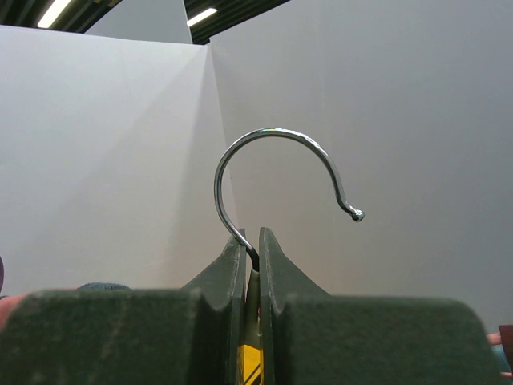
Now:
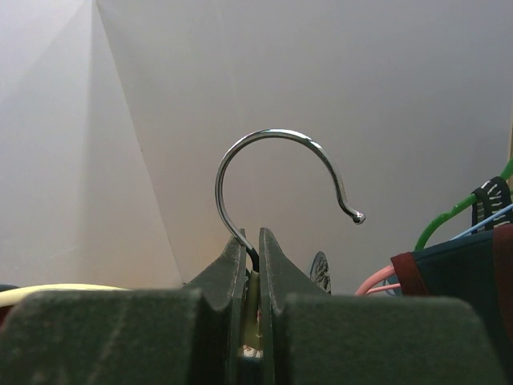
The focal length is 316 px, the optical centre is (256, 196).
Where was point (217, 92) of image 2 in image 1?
[309, 131]
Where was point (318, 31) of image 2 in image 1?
[421, 77]
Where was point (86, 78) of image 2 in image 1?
[193, 111]
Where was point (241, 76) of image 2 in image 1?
[335, 117]
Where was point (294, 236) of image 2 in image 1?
[374, 283]
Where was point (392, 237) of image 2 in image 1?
[492, 304]
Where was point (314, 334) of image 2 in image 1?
on the gripper
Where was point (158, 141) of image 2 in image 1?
[247, 171]
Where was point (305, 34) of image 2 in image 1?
[406, 80]
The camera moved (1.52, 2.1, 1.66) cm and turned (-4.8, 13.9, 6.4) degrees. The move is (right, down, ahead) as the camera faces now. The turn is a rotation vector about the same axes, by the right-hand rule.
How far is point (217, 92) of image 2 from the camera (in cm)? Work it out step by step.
In image 1: (309, 131)
Lens distortion: small
Without the rotation = (309, 131) rotated by (4.8, -13.9, -6.4) degrees = (223, 102)
Shift in y = 102 - 92 = 10 px
Pixels from centre = 102 - 196 = -94 px
Depth = (focal length × move down - pixels from centre × move ahead) / shift = (316 × 2.1 - (-94) × 1.66) / 10 = (663.6 - (-156.04)) / 10 = 819.64 / 10 = 82.0 cm
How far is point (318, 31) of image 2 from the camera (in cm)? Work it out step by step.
In image 1: (421, 77)
Lens distortion: small
Without the rotation = (421, 77) rotated by (4.8, -13.9, -6.4) degrees = (323, 45)
Shift in y = 45 - 31 = 14 px
Pixels from centre = 45 - 196 = -151 px
Depth = (focal length × move down - pixels from centre × move ahead) / shift = (316 × 2.1 - (-151) × 1.66) / 14 = (663.6 - (-250.66)) / 14 = 914.26 / 14 = 65.3 cm
